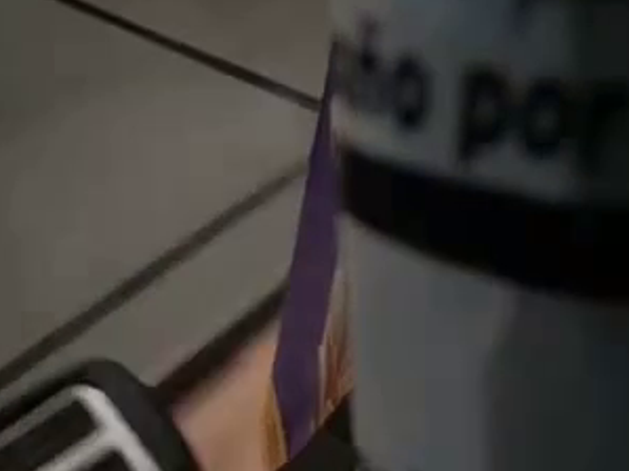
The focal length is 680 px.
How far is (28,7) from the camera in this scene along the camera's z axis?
364.4 cm

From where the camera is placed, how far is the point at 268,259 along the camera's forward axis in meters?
2.00

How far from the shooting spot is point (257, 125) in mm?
2583

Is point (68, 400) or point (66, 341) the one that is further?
point (66, 341)

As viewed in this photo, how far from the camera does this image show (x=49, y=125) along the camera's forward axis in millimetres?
2727

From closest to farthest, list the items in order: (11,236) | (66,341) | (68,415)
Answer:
(68,415) < (66,341) < (11,236)

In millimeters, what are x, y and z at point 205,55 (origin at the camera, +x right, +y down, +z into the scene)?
(-477, -793, 3076)

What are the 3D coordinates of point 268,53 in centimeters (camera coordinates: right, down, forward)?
(-19.8, -79.9, 304.8)

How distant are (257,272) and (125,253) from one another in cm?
43.0

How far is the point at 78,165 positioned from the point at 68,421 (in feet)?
7.42

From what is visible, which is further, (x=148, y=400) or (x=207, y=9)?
(x=207, y=9)

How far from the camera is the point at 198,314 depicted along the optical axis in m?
1.86

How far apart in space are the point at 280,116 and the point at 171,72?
63.7cm

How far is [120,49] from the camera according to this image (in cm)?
318.2

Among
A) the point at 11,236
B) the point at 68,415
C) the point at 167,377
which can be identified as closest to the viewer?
the point at 68,415

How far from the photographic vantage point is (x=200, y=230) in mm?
2132

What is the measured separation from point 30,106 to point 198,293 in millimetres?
1415

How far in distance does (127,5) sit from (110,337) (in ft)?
7.54

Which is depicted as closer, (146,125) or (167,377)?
(167,377)

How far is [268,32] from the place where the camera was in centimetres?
319.5

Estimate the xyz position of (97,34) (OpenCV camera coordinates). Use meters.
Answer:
(-1.017, -0.947, 3.321)

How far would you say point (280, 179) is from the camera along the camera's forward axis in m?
2.30

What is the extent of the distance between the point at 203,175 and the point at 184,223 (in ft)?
0.86
